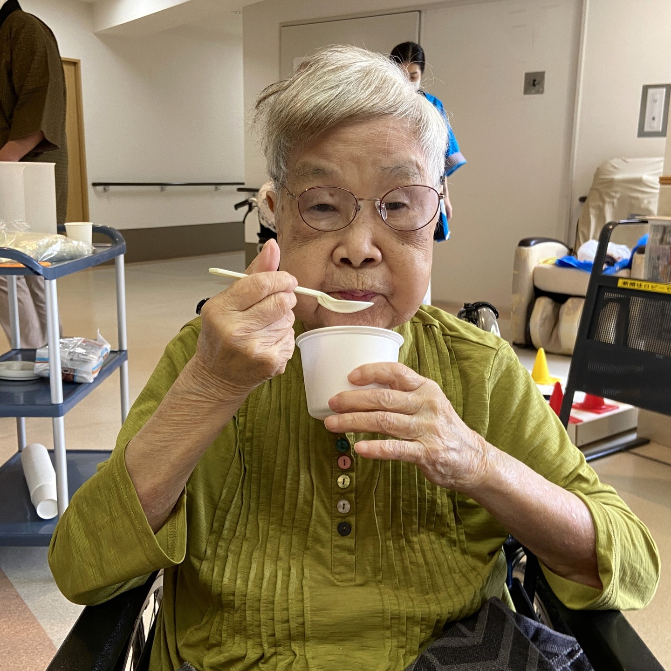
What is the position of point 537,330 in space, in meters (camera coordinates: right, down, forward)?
(1.48, -0.04, 5.03)

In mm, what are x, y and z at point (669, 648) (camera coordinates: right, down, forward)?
(921, 864, 1891)

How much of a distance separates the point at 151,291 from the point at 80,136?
2863mm

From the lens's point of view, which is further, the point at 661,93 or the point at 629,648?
the point at 661,93

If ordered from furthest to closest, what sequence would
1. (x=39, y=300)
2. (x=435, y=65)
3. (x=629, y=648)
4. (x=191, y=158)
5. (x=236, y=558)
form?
(x=191, y=158)
(x=435, y=65)
(x=39, y=300)
(x=236, y=558)
(x=629, y=648)

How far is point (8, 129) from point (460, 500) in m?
2.98

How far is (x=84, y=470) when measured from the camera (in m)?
2.56

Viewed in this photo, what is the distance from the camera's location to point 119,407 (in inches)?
150

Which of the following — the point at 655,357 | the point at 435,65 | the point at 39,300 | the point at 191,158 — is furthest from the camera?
the point at 191,158

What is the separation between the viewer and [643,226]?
17.9ft

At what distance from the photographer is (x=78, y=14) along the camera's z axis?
846 centimetres

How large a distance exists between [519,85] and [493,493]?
5.98m

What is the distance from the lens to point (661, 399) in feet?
8.32

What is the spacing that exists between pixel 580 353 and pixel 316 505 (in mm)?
2014

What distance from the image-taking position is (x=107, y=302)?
6699mm

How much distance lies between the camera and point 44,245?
6.81 ft

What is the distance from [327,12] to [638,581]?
723 centimetres

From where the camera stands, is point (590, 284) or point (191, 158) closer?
point (590, 284)

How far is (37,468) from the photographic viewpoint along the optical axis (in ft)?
7.91

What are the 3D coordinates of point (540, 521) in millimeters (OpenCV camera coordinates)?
(280, 253, 934)

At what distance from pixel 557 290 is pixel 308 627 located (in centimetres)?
437

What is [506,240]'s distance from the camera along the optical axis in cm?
648

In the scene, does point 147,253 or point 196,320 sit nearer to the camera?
point 196,320
